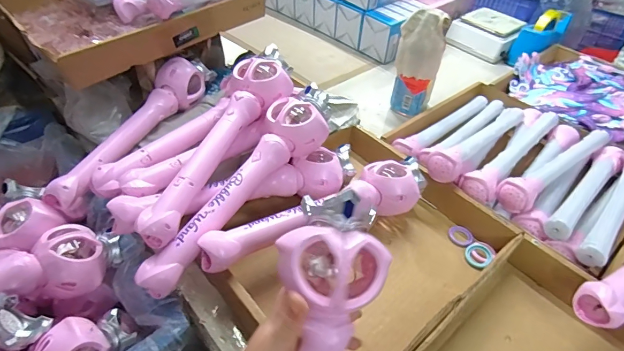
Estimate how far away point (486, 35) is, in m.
1.014
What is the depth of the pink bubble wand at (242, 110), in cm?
53.2
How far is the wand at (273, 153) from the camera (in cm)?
51.5
